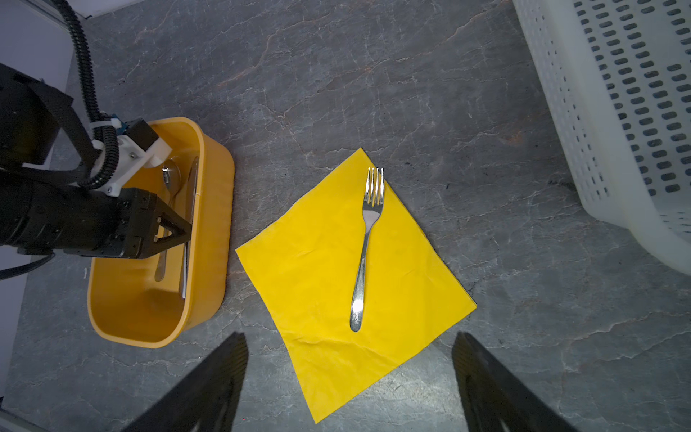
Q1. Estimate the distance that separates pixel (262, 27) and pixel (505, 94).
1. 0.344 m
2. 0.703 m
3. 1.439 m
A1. 1

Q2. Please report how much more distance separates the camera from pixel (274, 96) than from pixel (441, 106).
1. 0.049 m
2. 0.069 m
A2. 2

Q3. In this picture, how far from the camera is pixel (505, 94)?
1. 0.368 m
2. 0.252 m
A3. 2

